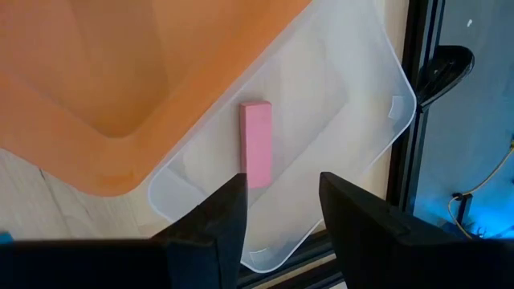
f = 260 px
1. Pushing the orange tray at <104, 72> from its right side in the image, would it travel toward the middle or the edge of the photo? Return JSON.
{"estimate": "the edge"}
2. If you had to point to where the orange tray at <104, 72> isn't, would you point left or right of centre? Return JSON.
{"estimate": "right"}
